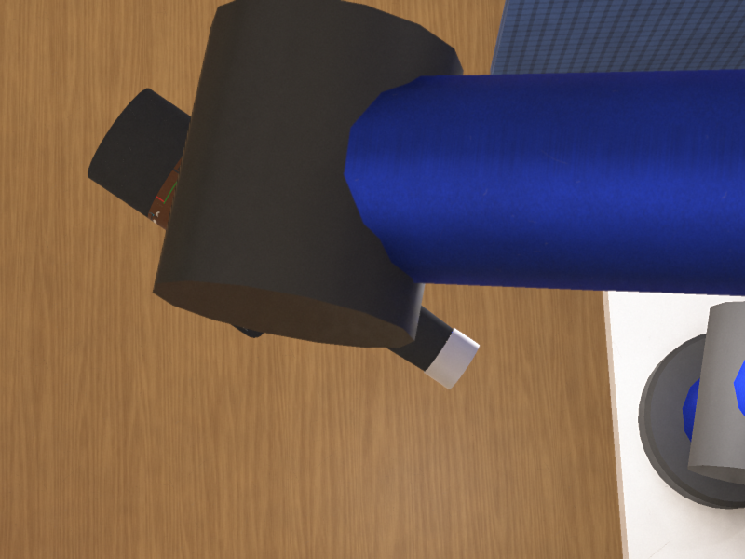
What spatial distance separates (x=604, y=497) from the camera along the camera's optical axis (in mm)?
1852

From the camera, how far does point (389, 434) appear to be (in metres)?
1.869

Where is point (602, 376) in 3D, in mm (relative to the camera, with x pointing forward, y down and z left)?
(1883, 128, -303)

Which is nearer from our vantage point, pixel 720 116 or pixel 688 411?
pixel 720 116

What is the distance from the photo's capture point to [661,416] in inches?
42.78

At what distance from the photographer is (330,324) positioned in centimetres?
55.3

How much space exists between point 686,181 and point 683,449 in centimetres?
64.9

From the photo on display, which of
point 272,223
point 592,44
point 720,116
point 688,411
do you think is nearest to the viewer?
point 720,116

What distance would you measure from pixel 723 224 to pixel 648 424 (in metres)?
0.642

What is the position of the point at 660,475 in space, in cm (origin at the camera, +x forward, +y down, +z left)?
(110.3, 15.1, -22.2)

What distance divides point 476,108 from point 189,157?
0.112 m

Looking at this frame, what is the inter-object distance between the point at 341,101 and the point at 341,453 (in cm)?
137.7

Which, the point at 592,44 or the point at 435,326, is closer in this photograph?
the point at 435,326

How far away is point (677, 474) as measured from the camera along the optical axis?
1.078m

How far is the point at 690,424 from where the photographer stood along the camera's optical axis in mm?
1063

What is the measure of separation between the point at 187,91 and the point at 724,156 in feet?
5.125

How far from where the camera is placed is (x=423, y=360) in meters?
0.785

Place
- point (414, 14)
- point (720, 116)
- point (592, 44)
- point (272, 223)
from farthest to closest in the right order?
point (414, 14) > point (592, 44) > point (272, 223) > point (720, 116)

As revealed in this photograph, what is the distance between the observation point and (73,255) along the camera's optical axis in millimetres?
1919

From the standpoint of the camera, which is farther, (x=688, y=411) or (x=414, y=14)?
(x=414, y=14)

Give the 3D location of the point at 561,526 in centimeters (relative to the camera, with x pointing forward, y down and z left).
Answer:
(184.4, 31.8, -24.3)

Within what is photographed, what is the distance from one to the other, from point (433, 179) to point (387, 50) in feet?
0.191

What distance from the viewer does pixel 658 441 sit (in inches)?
42.64
